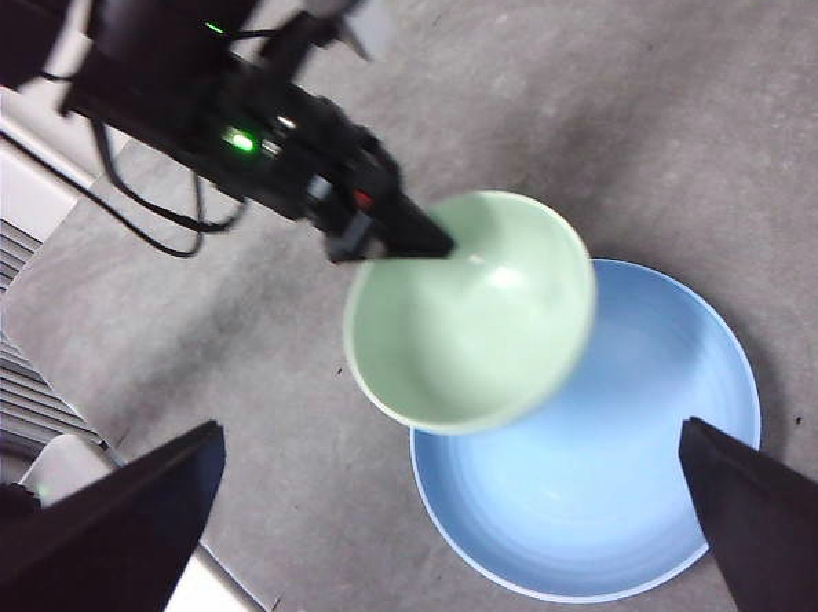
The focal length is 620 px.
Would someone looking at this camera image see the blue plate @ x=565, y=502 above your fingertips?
No.
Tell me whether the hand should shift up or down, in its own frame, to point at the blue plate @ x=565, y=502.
Down.
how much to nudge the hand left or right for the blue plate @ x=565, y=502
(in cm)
6.4cm right.
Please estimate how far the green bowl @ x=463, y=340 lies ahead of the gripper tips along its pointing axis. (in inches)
Around 9.3in.
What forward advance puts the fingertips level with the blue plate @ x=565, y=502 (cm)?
Around 18.1cm.
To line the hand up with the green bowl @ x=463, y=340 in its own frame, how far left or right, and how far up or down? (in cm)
0.7cm right, 9.2cm down.
